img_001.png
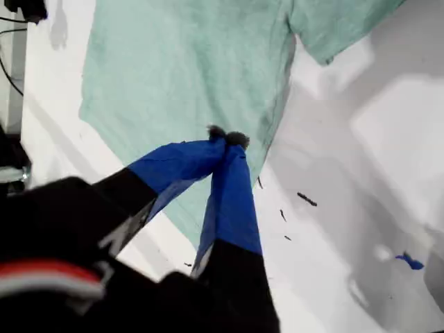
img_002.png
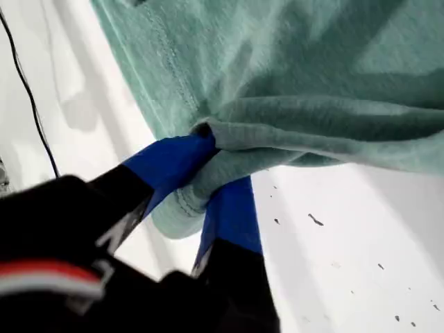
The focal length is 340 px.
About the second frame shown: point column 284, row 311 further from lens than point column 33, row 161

nope

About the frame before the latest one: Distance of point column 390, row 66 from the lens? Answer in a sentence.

That's 0.193 meters.

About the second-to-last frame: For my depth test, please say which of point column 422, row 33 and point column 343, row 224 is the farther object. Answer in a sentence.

Point column 343, row 224 is farther.

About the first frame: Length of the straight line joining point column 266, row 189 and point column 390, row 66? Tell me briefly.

Roughly 0.115 meters.

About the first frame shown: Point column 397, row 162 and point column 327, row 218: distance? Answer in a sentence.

I get 0.058 meters.

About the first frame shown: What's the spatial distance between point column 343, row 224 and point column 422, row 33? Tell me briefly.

Approximately 0.120 meters.

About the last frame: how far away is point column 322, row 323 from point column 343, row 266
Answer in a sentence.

They're about 0.059 meters apart.

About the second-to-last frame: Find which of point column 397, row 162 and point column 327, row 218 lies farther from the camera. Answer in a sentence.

Point column 327, row 218 is further away.

